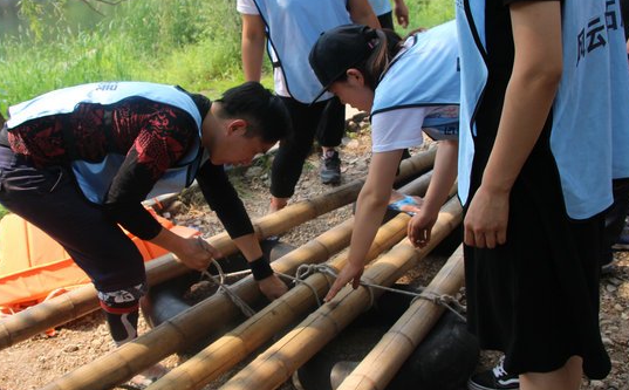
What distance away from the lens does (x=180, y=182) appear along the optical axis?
2414 millimetres

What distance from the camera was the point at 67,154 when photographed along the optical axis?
2.35 m

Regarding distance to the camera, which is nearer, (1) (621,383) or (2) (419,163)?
(1) (621,383)

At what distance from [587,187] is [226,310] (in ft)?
5.32

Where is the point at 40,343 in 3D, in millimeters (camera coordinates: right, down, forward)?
(-1274, 692, 3044)

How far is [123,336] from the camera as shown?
8.72 ft

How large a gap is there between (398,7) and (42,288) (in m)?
3.14

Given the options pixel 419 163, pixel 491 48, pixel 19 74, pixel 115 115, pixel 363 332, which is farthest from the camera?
pixel 19 74

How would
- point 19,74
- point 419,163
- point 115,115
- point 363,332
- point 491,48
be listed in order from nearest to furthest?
1. point 491,48
2. point 115,115
3. point 363,332
4. point 419,163
5. point 19,74

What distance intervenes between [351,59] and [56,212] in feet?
3.86

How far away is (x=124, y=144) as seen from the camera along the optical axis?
2293 mm

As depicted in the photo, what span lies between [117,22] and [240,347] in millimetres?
9540

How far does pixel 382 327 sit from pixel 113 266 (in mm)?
1154

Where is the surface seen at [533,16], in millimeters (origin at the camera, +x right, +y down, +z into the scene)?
(408, -333, 1272)

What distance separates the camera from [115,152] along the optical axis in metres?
2.34

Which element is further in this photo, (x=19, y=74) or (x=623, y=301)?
(x=19, y=74)

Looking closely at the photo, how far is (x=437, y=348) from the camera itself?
95.0 inches

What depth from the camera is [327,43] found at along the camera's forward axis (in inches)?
91.1

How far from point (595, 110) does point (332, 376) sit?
54.6 inches

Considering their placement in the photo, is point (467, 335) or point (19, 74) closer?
point (467, 335)

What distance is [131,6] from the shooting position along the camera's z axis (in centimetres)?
1078

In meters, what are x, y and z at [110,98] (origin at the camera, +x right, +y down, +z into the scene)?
(-0.72, -0.34, 2.32)

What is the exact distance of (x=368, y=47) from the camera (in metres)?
2.35
